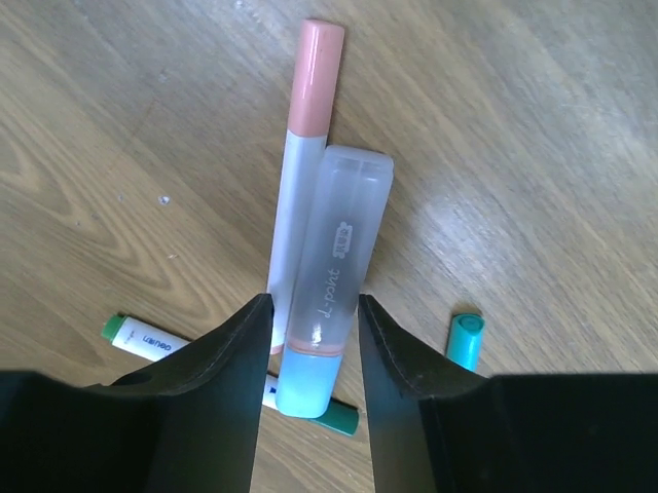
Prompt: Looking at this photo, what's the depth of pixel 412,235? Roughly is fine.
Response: About 0.14 m

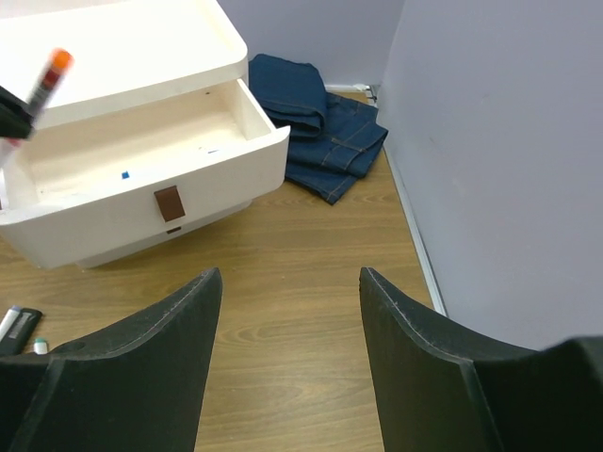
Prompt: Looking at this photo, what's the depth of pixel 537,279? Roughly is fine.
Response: About 0.41 m

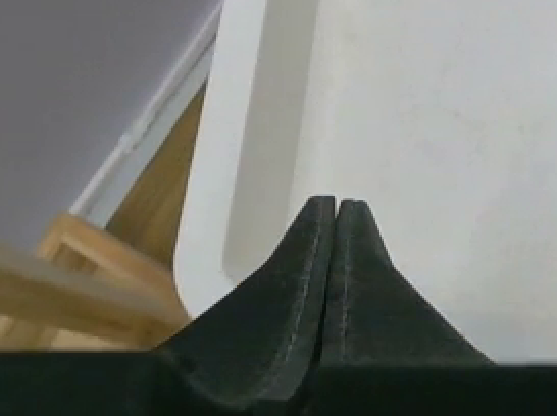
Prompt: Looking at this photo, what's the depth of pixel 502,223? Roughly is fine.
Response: About 0.23 m

